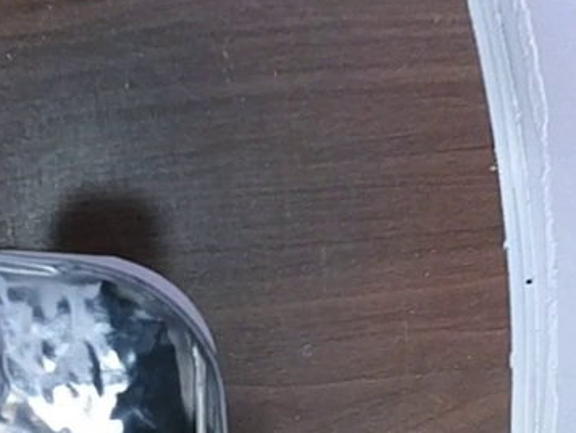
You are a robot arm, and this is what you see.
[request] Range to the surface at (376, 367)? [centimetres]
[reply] Approx. 21 centimetres.
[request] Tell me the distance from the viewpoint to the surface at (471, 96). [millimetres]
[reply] Approx. 230 millimetres.
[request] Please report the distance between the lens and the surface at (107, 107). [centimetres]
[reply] Approx. 17 centimetres.
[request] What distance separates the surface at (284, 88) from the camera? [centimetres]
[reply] Approx. 20 centimetres.
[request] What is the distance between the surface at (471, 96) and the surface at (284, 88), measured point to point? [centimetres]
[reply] Approx. 9 centimetres.
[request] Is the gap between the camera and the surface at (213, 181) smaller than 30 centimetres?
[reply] Yes.
